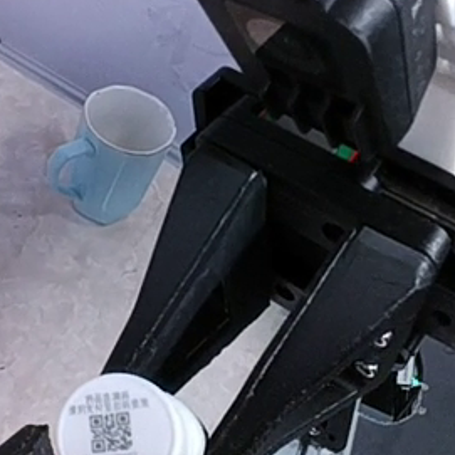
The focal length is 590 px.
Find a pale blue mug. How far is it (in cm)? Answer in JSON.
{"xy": [116, 153], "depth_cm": 45.9}
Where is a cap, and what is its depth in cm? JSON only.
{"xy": [130, 442], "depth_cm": 10.0}
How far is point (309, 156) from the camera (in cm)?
14.7
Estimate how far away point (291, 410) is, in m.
0.123
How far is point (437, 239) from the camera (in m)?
0.132
